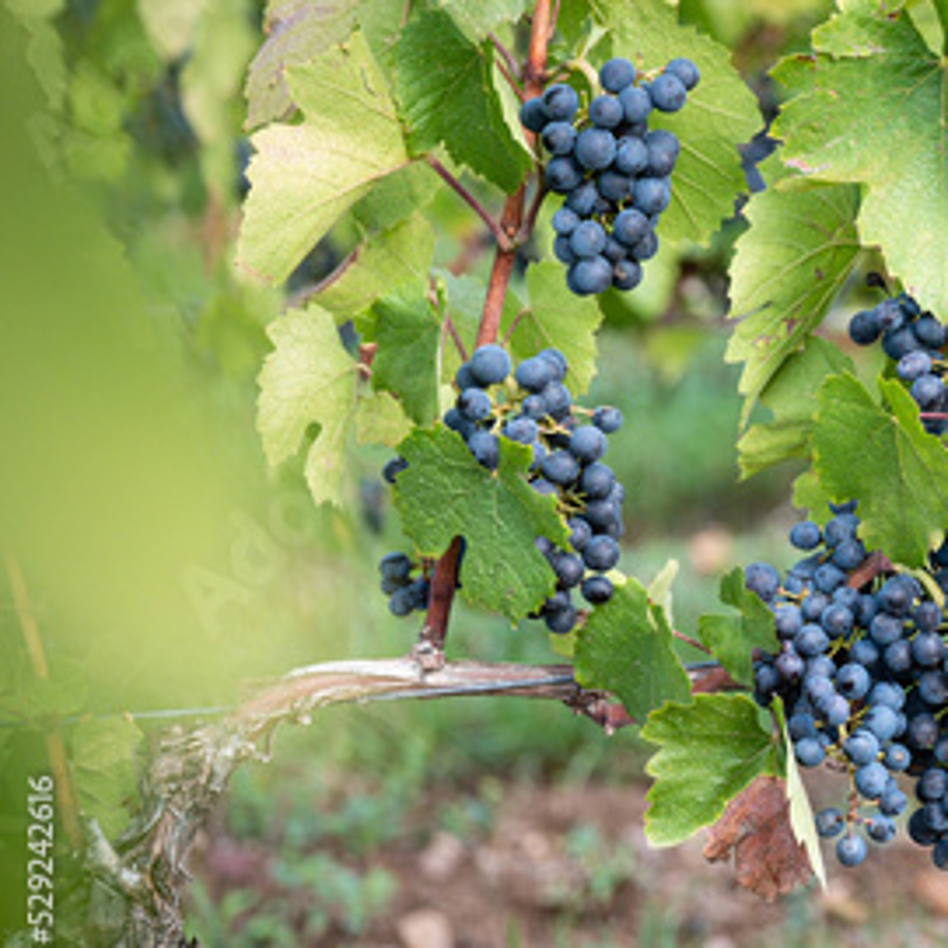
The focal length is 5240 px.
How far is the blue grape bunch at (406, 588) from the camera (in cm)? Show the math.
Edges: (399, 552), (399, 617)
Physical size ≈ 2.4 cm
Size in the image = 617 - 552 = 65 px
Depth = focal length * physical size / size in the image = 5240 * 2.4 / 65 = 193.5 cm
